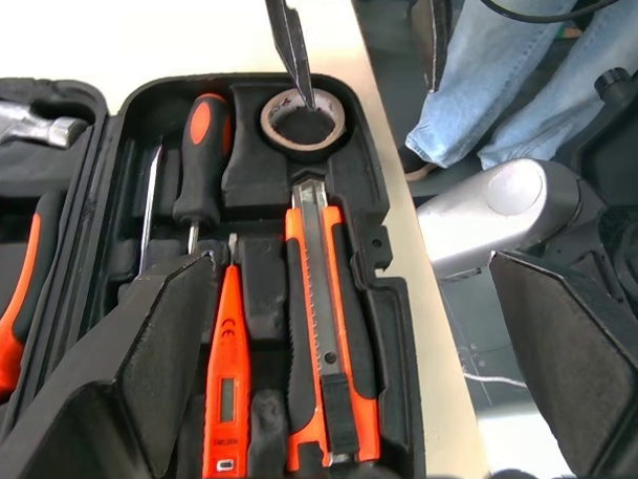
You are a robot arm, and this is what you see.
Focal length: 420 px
Point to the utility knife.
Answer:
(322, 336)
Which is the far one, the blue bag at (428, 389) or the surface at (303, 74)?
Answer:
I can't see the blue bag here.
Find the tester pen. Give the pixel, then the depth in meters.
Answer:
(227, 379), 0.167 meters
What's the distance to the surface at (72, 88) from the camera position? Report lengths in meters.
Answer:
0.245 meters
How far is the surface at (365, 326) from where the picture was taken? Report lengths in meters.
Answer:
0.183 meters
